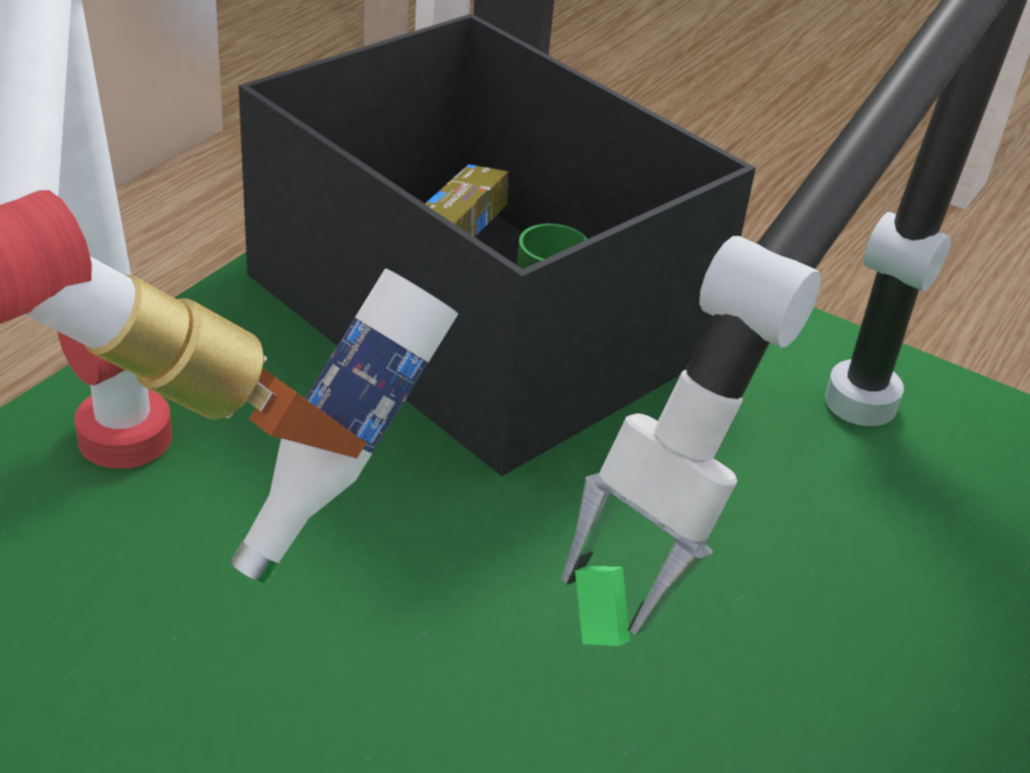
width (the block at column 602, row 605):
34 mm
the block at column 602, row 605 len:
56 mm
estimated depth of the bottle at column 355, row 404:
956 mm
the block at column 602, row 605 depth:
998 mm
